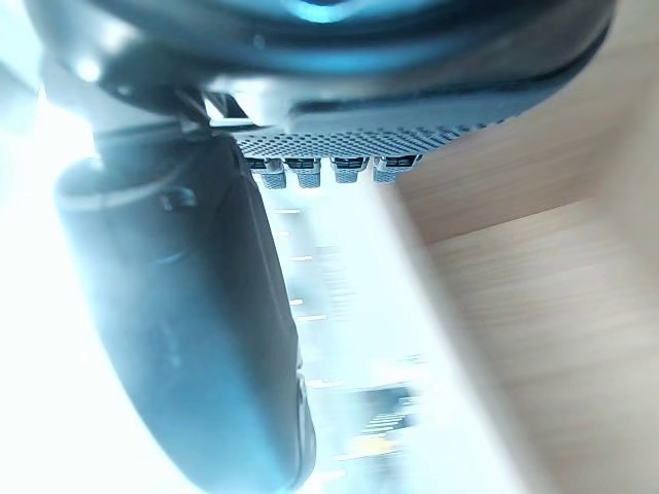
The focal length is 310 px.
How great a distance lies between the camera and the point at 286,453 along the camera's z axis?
6.8cm

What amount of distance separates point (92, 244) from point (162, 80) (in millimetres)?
26

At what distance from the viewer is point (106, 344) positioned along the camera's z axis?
0.159ft

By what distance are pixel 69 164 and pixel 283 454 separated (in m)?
0.067

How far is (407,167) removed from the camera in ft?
0.363

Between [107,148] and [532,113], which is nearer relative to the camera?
[107,148]

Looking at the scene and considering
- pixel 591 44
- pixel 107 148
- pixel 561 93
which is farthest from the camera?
pixel 561 93

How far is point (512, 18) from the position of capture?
4.7 centimetres

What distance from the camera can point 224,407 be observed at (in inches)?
2.26

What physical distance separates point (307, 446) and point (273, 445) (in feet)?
0.045

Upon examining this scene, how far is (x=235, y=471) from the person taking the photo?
64 mm

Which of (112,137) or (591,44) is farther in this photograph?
(591,44)

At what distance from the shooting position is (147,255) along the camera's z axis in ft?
0.147

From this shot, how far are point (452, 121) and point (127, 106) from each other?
0.055 meters

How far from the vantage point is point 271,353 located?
6.1cm

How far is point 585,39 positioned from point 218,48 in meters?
0.067

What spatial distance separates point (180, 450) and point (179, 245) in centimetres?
4.1

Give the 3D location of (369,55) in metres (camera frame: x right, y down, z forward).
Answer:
(0.005, -0.030, 0.047)

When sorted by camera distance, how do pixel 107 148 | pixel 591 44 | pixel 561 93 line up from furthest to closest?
pixel 561 93
pixel 591 44
pixel 107 148

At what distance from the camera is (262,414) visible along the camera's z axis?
2.44 inches

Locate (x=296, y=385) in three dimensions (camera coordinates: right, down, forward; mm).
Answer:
(-9, 31, 71)

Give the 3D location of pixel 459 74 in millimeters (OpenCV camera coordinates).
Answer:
(20, -28, 50)

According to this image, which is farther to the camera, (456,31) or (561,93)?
(561,93)
